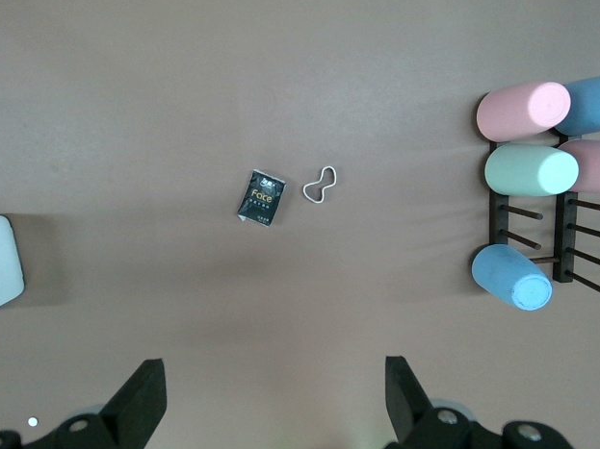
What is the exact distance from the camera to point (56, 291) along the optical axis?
0.640 m

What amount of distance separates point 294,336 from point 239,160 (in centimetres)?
31.9

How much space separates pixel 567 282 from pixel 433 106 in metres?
0.372

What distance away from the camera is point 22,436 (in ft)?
2.284

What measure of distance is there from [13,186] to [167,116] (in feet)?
0.919

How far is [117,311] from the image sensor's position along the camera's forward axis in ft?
2.121

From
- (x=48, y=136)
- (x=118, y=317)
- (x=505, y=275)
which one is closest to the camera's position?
(x=505, y=275)

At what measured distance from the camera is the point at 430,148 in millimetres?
589

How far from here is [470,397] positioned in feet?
2.209

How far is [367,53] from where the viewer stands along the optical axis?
0.561 m

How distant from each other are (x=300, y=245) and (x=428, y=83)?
0.323 m

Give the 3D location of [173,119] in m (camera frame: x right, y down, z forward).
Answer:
(-0.197, -0.164, 0.583)

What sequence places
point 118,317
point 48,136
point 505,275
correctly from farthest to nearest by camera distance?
point 118,317, point 48,136, point 505,275

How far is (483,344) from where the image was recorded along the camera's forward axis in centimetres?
65.3

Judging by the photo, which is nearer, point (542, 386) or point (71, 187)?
point (71, 187)

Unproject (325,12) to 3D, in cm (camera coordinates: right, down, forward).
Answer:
(3.7, -31.4, 54.9)

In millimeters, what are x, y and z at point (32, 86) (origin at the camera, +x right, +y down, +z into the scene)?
(-412, -213, 571)

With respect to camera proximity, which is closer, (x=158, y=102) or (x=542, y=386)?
(x=158, y=102)

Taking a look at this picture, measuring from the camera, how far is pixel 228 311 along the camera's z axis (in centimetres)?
64.6

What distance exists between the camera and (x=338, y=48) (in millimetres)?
560

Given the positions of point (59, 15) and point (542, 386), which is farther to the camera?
point (542, 386)

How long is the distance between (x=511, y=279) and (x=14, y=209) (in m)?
0.784

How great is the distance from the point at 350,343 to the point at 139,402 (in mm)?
570
